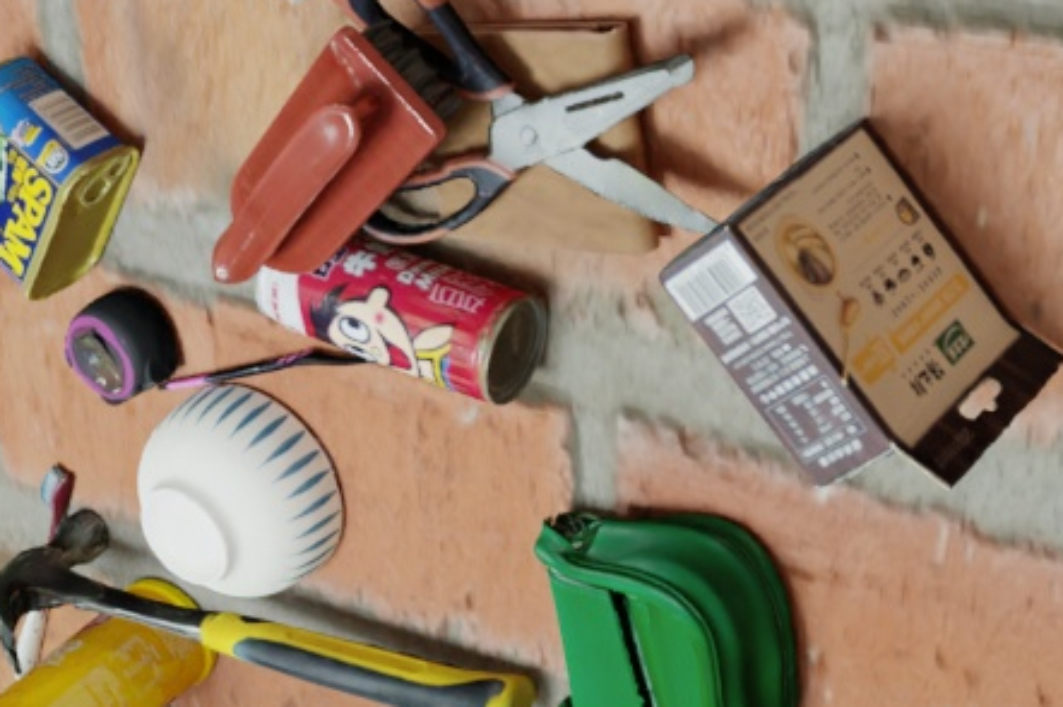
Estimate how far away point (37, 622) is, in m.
1.35
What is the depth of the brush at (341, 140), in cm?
97.2
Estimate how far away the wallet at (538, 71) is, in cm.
96.3
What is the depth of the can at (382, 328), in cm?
103.6
